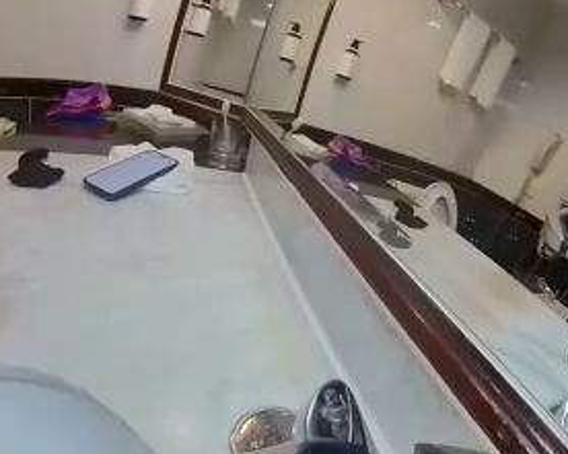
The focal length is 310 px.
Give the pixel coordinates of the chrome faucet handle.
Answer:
[332,440]

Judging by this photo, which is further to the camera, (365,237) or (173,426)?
(365,237)

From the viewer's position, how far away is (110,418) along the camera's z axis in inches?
8.17

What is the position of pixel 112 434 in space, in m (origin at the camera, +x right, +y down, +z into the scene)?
(-0.138, 0.144, 0.198)

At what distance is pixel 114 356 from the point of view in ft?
0.85

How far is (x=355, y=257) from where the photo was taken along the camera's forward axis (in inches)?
11.01

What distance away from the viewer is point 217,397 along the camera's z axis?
239 mm

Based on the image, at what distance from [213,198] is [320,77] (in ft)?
2.92

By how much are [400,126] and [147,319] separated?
55.62 inches

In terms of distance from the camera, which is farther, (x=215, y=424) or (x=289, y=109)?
(x=289, y=109)

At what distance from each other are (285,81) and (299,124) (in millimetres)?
186

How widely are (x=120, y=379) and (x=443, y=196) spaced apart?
1.47 m

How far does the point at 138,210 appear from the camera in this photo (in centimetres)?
50.5

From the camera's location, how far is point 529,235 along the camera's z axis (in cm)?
126.7

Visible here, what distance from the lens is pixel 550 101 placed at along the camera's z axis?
1186 mm

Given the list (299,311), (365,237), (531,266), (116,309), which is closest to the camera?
(365,237)

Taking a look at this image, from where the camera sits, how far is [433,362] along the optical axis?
0.17 metres

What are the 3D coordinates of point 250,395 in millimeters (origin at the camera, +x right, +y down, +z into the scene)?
(-35, 141, 246)
